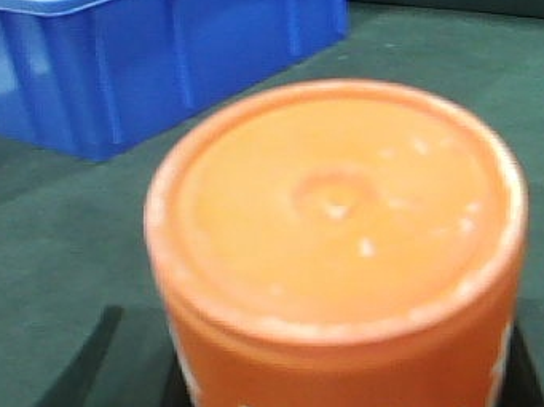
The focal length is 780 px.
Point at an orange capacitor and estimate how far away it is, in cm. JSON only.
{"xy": [334, 312], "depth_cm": 8.3}
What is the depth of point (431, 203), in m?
0.097
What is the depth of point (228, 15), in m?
0.911
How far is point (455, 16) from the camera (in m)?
1.164
